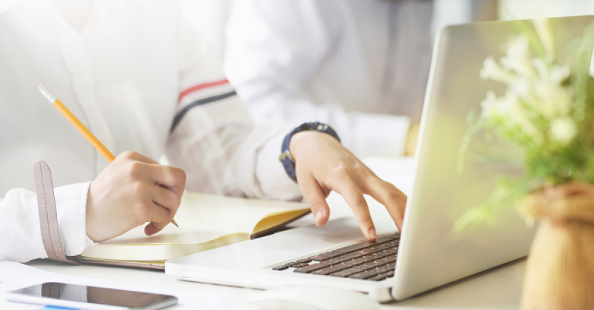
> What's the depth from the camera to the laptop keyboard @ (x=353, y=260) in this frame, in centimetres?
About 66.5 centimetres.
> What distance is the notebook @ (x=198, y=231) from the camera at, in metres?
About 0.786 metres from the camera.
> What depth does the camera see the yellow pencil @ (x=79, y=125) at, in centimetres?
It's roughly 77.7 centimetres from the lens.
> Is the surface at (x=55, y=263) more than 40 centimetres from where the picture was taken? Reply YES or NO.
YES
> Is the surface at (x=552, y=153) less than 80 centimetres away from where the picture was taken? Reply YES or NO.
YES
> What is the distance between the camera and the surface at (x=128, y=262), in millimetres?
Somewhere near 701 millimetres.
